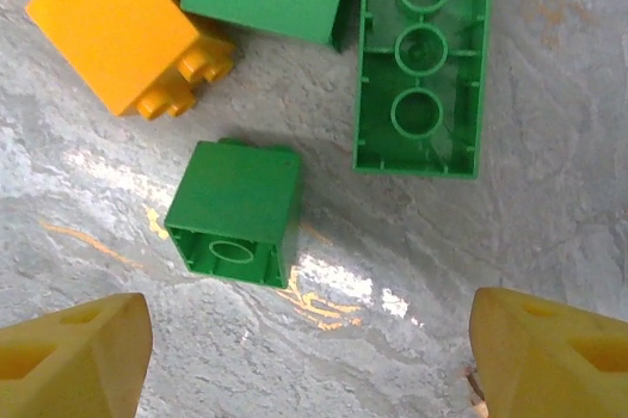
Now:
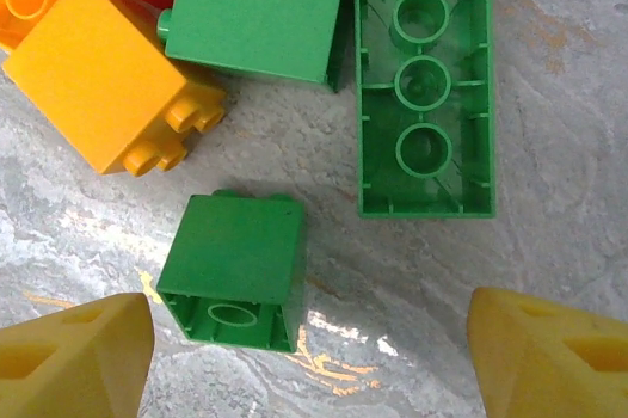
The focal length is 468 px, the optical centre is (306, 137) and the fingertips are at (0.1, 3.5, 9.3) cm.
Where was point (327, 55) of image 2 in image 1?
[333, 18]
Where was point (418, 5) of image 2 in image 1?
out of view
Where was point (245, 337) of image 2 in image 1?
[241, 272]
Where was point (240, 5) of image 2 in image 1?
out of view
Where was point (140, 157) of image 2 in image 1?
[153, 102]
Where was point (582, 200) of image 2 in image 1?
[560, 169]
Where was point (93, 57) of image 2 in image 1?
[112, 6]
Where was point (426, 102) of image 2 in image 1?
[423, 67]
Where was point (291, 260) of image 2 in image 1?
[287, 206]
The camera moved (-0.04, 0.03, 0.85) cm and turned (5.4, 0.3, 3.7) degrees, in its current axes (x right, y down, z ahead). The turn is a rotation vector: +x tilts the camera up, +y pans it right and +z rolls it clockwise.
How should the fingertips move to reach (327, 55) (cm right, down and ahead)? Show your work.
Same point in image 1: (333, 18)
Lens distortion: small
With the camera's turn undone = (333, 18) rotated by (-5.4, -0.3, -3.7) degrees = (324, 63)
Parallax in y = 63 - 55 = 8 px, too small to triangulate
Depth by eye ~ 10.3 cm
Right of the camera = (x - centre x) * depth / focal length = (327 - 306) * 10.3 / 468 = 0.5 cm
Down from the camera = (y - centre y) * depth / focal length = (55 - 137) * 10.3 / 468 = -1.8 cm
Offset = (right, down, depth) - fingertips = (0.5, -1.8, 10.3) - (0.1, 3.5, 9.3) = (0.4, -5.3, 1.0) cm
Would the fingertips close on that exact spot? no
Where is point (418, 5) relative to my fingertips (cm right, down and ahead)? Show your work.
Same point in image 1: out of view, so can't triangulate
Depth by eye ~ 11.9 cm
Right of the camera = (x - centre x) * depth / focal length = (418 - 306) * 11.9 / 468 = 2.8 cm
Down from the camera = (y - centre y) * depth / focal length = (5 - 137) * 11.9 / 468 = -3.4 cm
Offset = (right, down, depth) - fingertips = (2.8, -3.4, 11.9) - (0.1, 3.5, 9.3) = (2.7, -6.9, 2.6) cm
Would the fingertips close on that exact spot? no
